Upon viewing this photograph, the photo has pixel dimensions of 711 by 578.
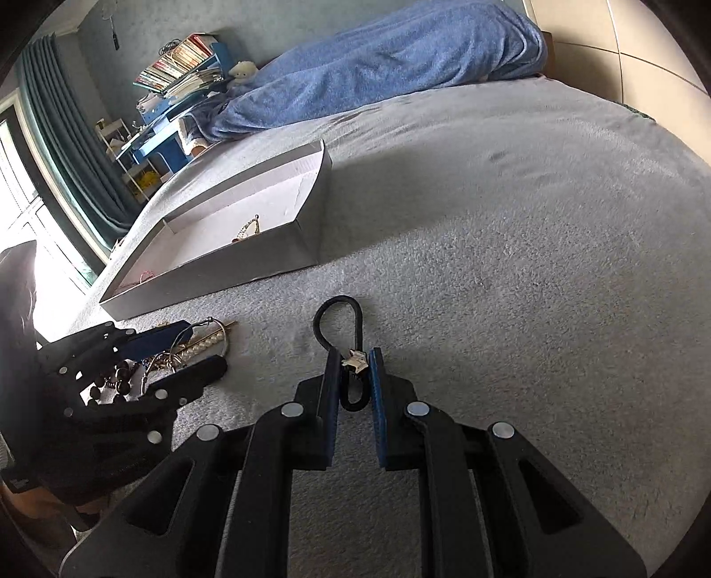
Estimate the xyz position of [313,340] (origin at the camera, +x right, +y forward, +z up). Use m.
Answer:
(-0.021, 0.142, -0.026)

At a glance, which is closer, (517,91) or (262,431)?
(262,431)

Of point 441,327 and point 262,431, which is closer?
point 262,431

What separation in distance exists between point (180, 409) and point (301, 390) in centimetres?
10.9

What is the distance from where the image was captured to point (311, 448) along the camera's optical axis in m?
0.065

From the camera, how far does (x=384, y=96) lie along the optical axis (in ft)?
2.230

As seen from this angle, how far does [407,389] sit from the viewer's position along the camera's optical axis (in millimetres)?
90

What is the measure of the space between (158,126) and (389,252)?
5.697ft

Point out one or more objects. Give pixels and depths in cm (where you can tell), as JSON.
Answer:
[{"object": "grey bedspread", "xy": [511, 267], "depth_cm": 13.0}, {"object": "black hair tie", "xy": [339, 331]}, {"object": "small star charm", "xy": [356, 359], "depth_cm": 11.8}]

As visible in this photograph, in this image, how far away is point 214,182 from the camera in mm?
518

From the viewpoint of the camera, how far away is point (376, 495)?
80mm

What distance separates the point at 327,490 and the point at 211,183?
0.620 m

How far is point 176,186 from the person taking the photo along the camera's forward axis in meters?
0.628

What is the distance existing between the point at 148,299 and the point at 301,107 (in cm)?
82.8

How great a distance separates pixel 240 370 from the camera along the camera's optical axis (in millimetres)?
144

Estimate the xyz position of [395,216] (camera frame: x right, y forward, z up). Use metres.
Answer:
(0.032, 0.195, 0.055)

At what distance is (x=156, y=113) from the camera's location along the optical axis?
3.935 feet

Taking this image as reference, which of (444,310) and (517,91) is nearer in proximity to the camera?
(444,310)
